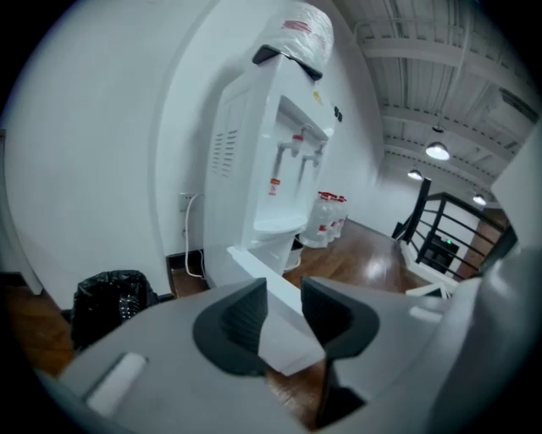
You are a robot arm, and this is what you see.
I need to know which of point (346,222) and point (246,203) is farther from the camera. Reply in plain English.
Answer: Of point (346,222) and point (246,203), the camera is farther from point (346,222).
Is point (353,227) out past 3000 millimetres from the camera? (yes/no)
Answer: No.
Point (346,222) to point (188,154), how far? A rough figure will do. Reply in plain English.
Answer: Between point (346,222) and point (188,154), the distance is 2529 millimetres.
What's the depth of point (188,154) in this frame? A rough figure will do. Reply in plain English.
Answer: The depth at point (188,154) is 441 millimetres.
For my depth test, please say which of point (386,170) and point (202,270) is the farther object. Reply in plain English.
Answer: Checking point (386,170) against point (202,270), the farther from the camera turns out to be point (386,170).
